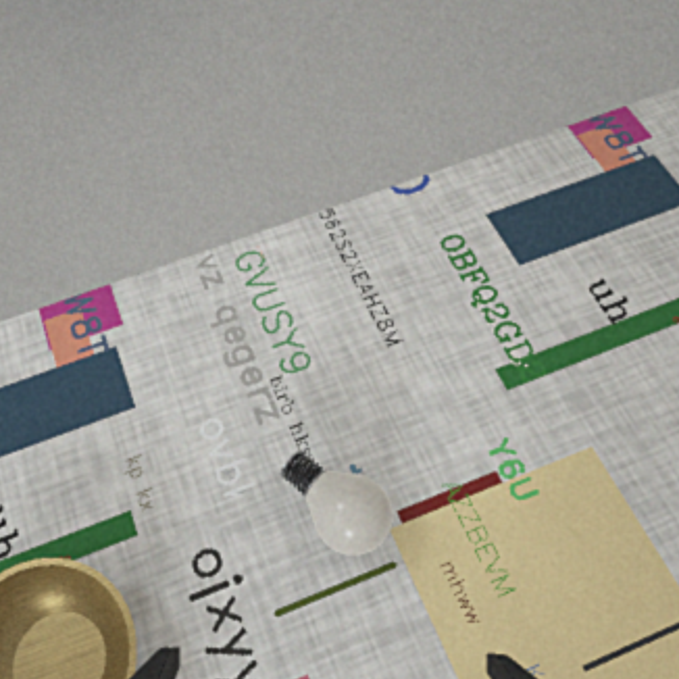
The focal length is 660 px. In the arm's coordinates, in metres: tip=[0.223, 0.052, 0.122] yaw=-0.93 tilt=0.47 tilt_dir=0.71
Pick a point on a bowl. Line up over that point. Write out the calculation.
Bowl: pixel (34, 655)
Spot straight below the gripper: (322, 666)
Gap right in the image ≈ -0.131 m
Gap up in the image ≈ 0.002 m
Image right, in the arm's axes = (cos(yaw), sin(yaw)) = (cos(-0.93), sin(-0.93)) = (0.598, -0.802)
Image up, in the arm's axes = (-sin(yaw), cos(yaw)) = (0.802, 0.598)
Move = gap right · image right + gap up · image up = -0.131 · (0.598, -0.802) + 0.002 · (0.802, 0.598) = (-0.077, 0.106) m
New position = tip + move = (0.223, 0.052) + (-0.077, 0.106) = (0.146, 0.158) m
Distance to move = √((-0.077)² + 0.106²) = 0.131 m
Lined up before moving (within 0.02 m)? 0.131 ≥ 0.02, so no
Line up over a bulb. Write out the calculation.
Bulb: pixel (340, 505)
Spot straight below the gripper: (322, 666)
Gap right in the image ≈ 0.008 m
Gap up in the image ≈ 0.064 m
Image right, in the arm's axes = (cos(yaw), sin(yaw)) = (cos(-0.93), sin(-0.93)) = (0.598, -0.802)
Image up, in the arm's axes = (-sin(yaw), cos(yaw)) = (0.802, 0.598)
Move = gap right · image right + gap up · image up = 0.008 · (0.598, -0.802) + 0.064 · (0.802, 0.598) = (0.056, 0.032) m
New position = tip + move = (0.223, 0.052) + (0.056, 0.032) = (0.279, 0.084) m
Distance to move = √(0.056² + 0.032²) = 0.064 m
Lined up before moving (within 0.02 m)? 0.064 ≥ 0.02, so no
